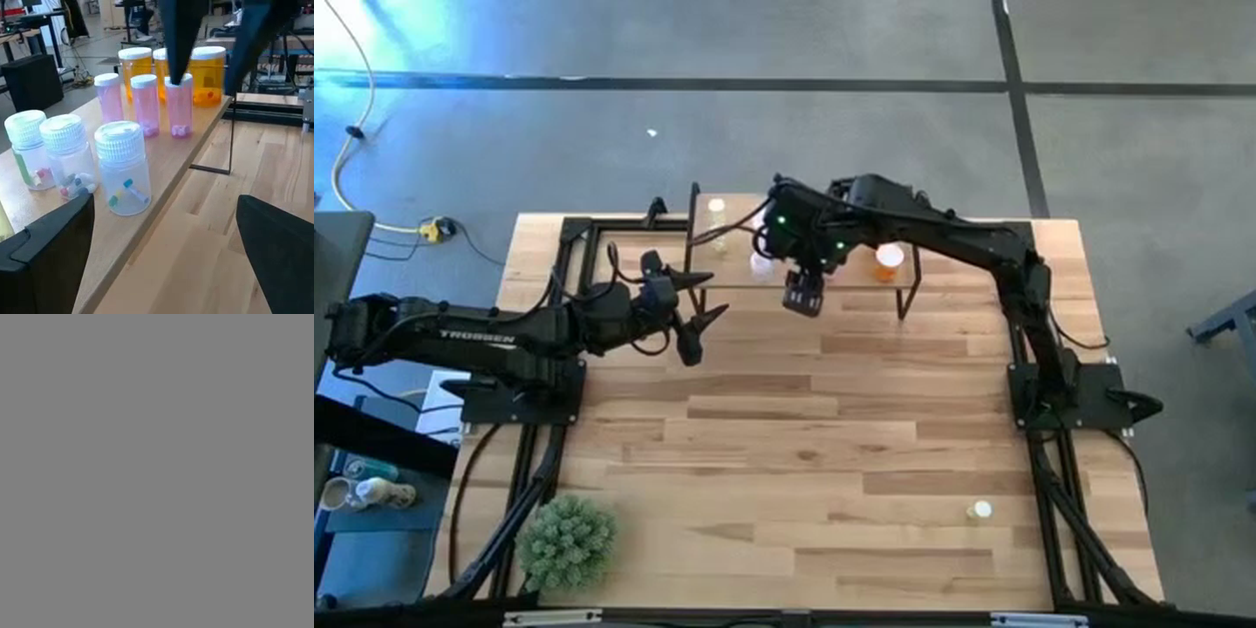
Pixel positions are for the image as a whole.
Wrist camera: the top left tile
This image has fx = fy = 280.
Operator: Quick check: fingertips to the medicine bottles at (x=124, y=166), along the approach axis, how far (cm)? Return JSON.
Robot: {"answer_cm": 7.7}
Operator: Please say if the medicine bottles at (x=124, y=166) is on the left or right of the tool. Return JSON.
Robot: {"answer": "left"}
